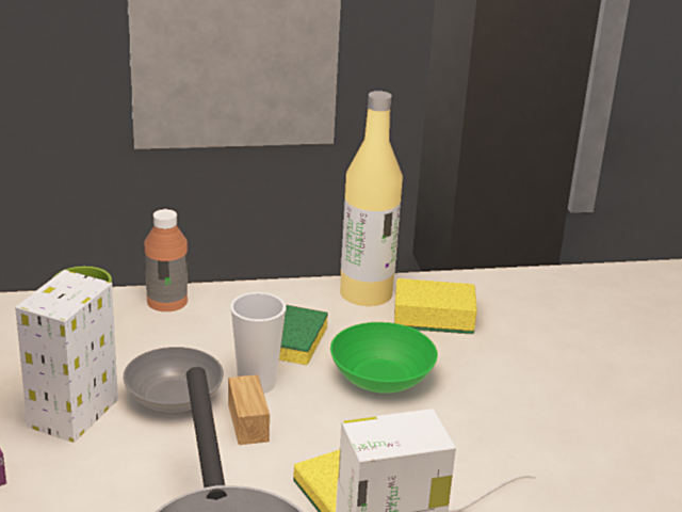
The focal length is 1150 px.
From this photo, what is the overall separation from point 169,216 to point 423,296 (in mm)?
361

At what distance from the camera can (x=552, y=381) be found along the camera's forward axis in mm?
1476

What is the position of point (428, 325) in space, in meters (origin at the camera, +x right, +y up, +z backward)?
(0.120, -0.095, -1.561)

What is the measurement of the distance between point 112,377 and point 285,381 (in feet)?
0.716

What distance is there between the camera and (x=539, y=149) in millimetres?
2669

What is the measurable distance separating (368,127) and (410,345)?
29.2cm

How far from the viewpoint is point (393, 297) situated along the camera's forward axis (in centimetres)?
164.2

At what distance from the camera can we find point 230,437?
1341mm

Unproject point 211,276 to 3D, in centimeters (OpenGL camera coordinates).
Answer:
(-33.5, -5.4, -295.9)

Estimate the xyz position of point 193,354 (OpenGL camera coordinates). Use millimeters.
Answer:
(-185, -124, -1437)

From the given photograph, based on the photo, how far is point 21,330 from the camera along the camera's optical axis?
1269mm

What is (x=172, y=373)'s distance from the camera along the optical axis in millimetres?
1434

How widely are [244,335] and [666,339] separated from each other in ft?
1.968

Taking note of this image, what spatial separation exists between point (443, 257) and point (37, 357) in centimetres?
164.5

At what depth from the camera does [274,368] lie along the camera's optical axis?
141.0 centimetres

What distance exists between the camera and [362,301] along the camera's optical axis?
5.289 ft

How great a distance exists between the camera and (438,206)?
9.307ft

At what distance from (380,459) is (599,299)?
27.28 inches
